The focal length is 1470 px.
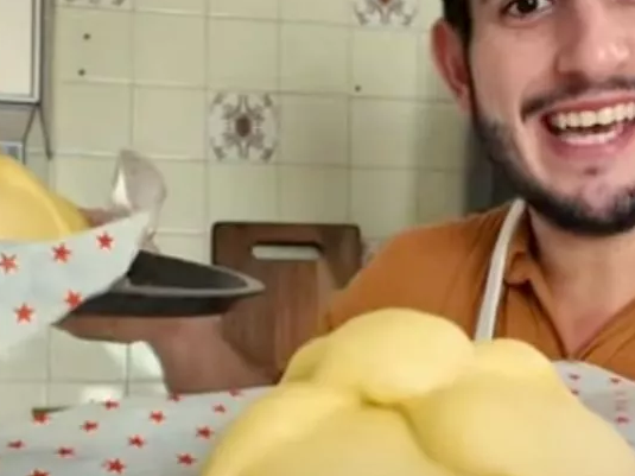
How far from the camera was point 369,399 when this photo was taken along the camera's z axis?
0.65m

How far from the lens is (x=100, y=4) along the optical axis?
2027 millimetres

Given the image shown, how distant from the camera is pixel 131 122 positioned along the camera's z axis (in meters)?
2.02

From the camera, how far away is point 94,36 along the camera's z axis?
79.6 inches

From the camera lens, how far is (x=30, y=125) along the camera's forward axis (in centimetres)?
167

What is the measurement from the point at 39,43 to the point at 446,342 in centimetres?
104

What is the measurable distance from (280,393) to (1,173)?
416 mm

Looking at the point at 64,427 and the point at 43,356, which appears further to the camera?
the point at 43,356

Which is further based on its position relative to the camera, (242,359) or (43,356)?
(43,356)

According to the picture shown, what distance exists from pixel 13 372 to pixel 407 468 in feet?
4.63

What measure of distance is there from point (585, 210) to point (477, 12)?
0.16 metres

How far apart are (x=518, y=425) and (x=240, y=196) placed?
1.44 meters

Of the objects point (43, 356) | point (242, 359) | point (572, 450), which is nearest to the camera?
point (572, 450)

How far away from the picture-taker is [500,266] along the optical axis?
1059 mm

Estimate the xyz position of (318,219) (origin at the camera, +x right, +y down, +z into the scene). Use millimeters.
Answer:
(2, -26, 2047)

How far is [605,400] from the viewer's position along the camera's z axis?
0.79m

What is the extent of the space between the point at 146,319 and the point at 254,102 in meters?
1.01

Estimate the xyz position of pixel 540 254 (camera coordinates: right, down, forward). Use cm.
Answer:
(16, 1, 106)

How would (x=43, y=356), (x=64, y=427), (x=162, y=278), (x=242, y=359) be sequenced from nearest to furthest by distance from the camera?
(x=64, y=427), (x=162, y=278), (x=242, y=359), (x=43, y=356)

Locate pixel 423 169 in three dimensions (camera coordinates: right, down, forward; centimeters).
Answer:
(15, -10, 210)

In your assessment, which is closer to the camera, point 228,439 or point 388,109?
point 228,439

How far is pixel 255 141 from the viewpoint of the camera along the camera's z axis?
205 cm

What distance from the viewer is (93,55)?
202 centimetres
